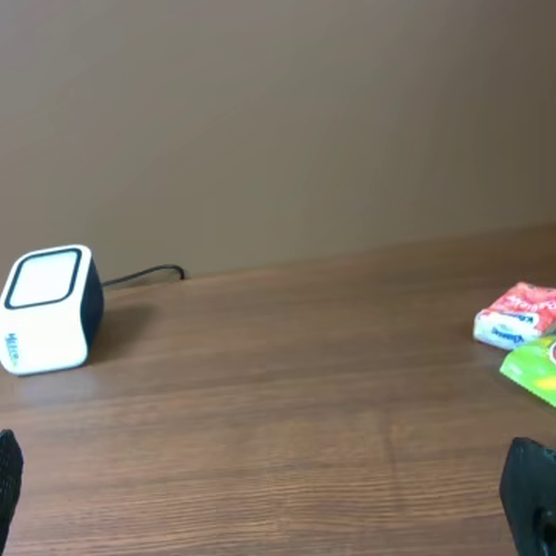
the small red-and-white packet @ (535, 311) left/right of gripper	Right
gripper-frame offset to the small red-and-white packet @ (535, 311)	224 mm right, then 125 mm down, then 291 mm forward
